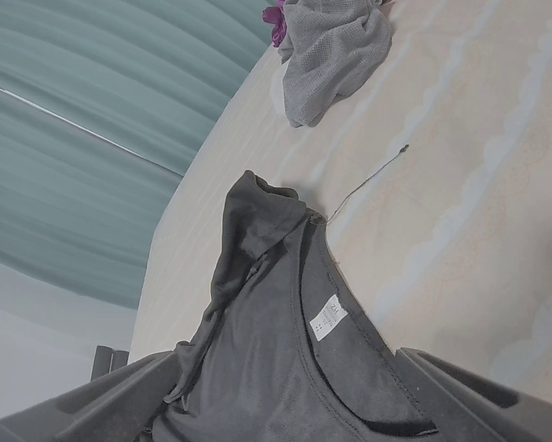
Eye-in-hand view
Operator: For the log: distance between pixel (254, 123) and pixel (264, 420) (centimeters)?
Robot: 54.0cm.
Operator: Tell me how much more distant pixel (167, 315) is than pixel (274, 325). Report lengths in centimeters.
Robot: 29.1cm.
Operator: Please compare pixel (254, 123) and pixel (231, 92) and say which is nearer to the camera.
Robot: Pixel (254, 123).
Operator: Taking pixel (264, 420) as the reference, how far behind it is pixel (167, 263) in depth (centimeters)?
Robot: 54.1cm.
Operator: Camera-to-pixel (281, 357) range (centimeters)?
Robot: 18.1cm.
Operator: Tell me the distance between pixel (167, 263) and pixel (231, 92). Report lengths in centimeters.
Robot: 111.6cm.
